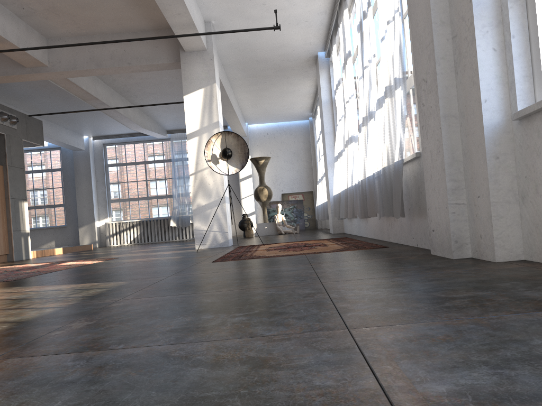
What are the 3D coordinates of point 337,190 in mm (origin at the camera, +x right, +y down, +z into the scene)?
(940, -459, 9482)

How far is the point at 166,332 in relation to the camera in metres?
1.62

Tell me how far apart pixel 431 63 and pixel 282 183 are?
1390cm

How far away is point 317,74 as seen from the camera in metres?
10.9

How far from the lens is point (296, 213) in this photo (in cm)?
1690

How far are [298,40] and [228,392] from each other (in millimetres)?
9314

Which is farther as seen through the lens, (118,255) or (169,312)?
(118,255)

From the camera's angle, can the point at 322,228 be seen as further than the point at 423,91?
Yes

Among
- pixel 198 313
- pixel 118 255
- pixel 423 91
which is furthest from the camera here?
pixel 118 255

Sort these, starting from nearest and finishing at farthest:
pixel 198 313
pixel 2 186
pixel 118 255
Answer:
pixel 198 313, pixel 118 255, pixel 2 186

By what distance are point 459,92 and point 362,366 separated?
8.41 ft

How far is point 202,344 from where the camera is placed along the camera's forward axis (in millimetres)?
1405

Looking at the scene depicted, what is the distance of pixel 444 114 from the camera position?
126 inches

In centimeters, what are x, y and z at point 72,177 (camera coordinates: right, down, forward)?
(-793, -129, 1704)

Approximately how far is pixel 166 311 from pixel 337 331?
936mm

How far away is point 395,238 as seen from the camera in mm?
5360

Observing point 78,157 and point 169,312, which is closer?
point 169,312

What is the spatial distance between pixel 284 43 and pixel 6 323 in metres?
8.51

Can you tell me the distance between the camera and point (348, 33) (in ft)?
24.3

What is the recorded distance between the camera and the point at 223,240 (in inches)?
322

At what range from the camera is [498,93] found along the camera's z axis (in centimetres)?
282

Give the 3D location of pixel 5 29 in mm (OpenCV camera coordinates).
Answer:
(-4326, -2784, 7088)

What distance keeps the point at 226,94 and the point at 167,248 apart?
3.88m
